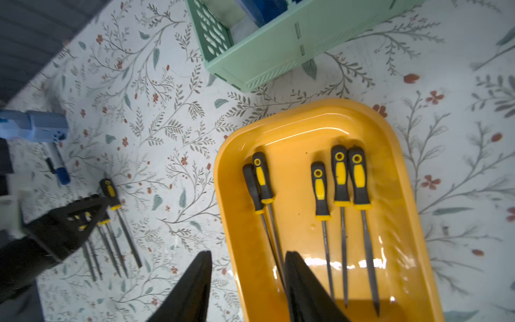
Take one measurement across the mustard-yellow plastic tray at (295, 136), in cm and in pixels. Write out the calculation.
True span ≈ 16.7 cm
Opposite edges: (228, 248), (414, 202)
Apparent span = √((414 - 228)² + (248 - 202)²) = 192 px
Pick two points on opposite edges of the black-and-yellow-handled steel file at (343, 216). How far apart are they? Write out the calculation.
True span ≈ 15.8 cm
Opposite edges: (338, 144), (348, 287)
Apparent span = √((348 - 338)² + (287 - 144)²) = 143 px
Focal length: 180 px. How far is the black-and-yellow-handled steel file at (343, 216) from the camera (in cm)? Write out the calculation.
Distance from the camera = focal length · true span / apparent span = 180 · 15.8 / 143 = 19.9 cm
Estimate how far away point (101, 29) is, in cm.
35.5
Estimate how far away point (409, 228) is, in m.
0.137
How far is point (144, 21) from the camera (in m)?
0.311
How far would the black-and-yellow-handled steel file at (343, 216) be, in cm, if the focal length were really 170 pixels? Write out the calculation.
Distance from the camera = focal length · true span / apparent span = 170 · 15.8 / 143 = 18.8 cm
